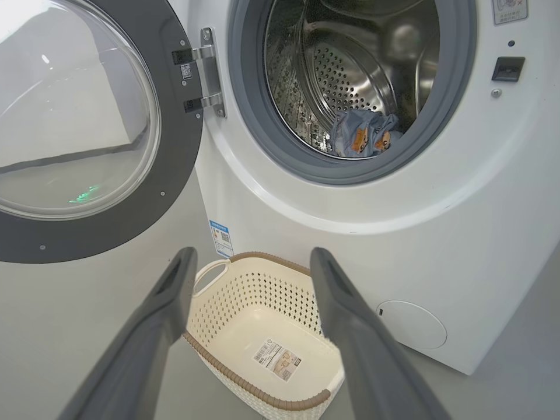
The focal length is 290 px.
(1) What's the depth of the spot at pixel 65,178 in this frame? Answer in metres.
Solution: 0.357 meters
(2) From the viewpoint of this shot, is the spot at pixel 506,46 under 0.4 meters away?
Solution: Yes
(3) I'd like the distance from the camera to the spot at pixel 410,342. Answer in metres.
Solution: 0.484 meters
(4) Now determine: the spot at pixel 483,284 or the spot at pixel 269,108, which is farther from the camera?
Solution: The spot at pixel 269,108
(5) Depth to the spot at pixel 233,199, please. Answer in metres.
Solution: 0.568 meters
